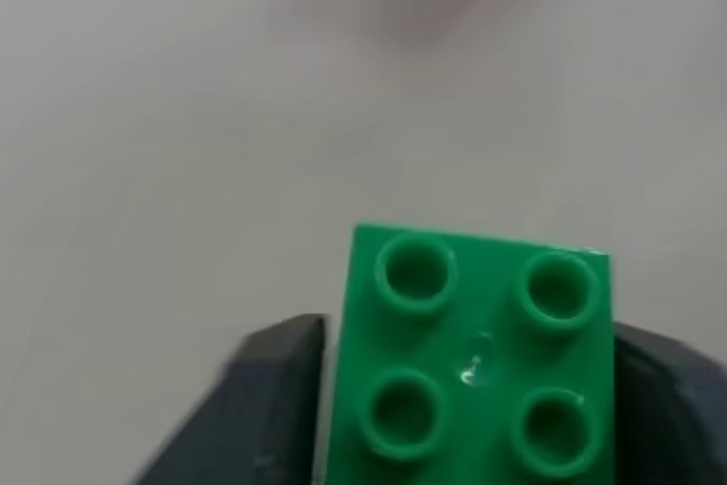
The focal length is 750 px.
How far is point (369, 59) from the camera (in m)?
0.147
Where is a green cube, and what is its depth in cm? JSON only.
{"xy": [471, 414], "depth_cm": 8.5}
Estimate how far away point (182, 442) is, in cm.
6.9
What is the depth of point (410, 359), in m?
0.086
